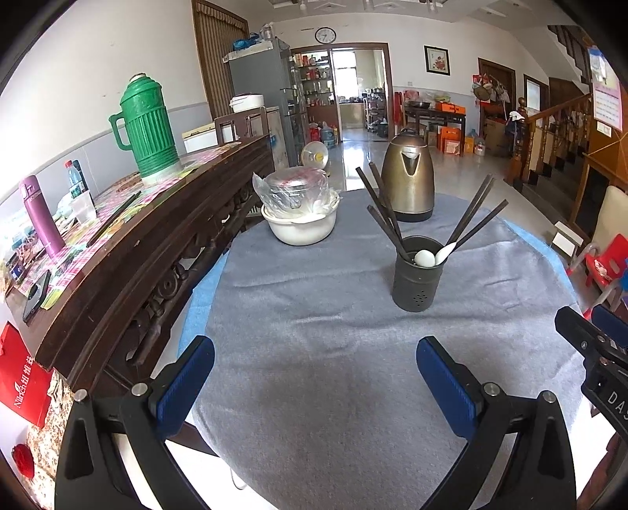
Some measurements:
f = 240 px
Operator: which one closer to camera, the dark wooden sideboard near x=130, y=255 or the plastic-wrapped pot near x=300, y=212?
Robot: The dark wooden sideboard
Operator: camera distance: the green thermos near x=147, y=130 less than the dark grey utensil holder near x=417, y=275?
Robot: No
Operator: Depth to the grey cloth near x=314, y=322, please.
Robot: 380 mm
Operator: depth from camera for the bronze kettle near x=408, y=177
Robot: 510 mm
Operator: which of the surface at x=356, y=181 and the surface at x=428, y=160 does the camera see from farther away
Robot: The surface at x=356, y=181
